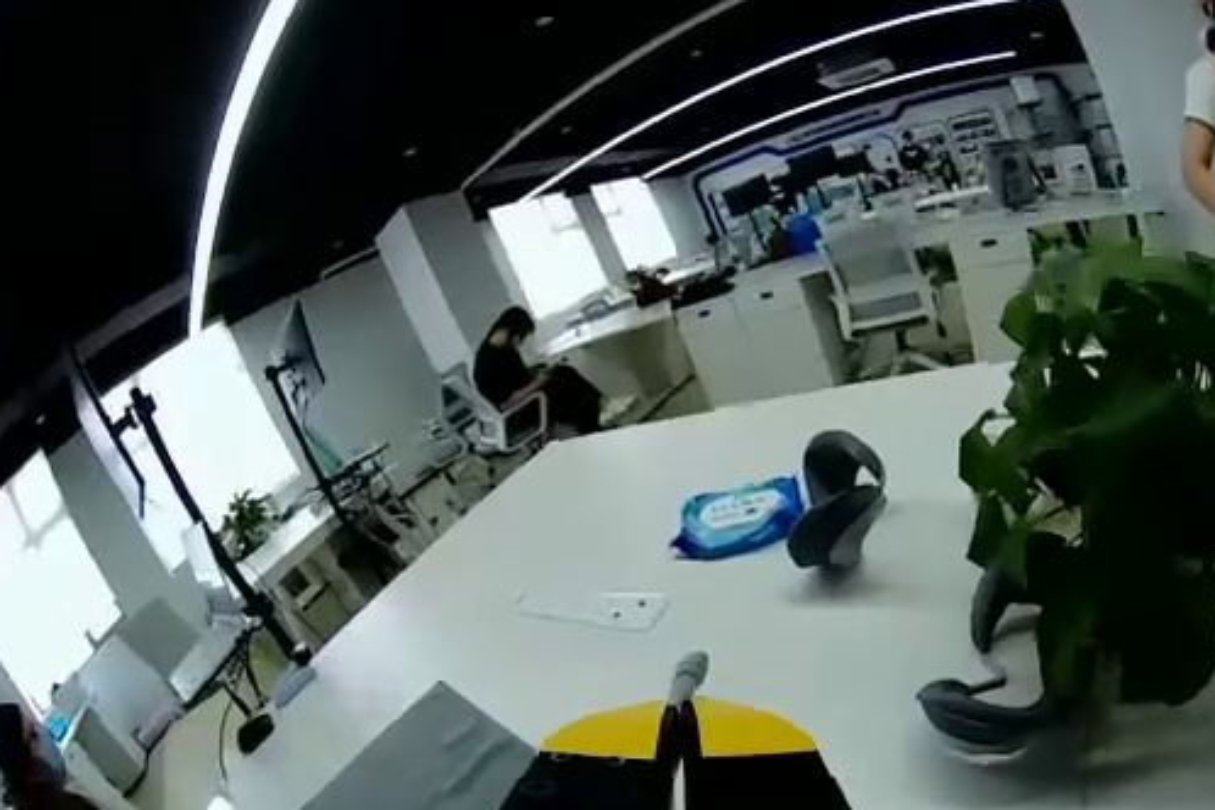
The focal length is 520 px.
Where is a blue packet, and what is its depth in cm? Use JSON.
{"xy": [742, 520], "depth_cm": 65.5}
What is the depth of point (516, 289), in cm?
524.0
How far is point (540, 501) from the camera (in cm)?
108.4
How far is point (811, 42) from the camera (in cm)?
343.4
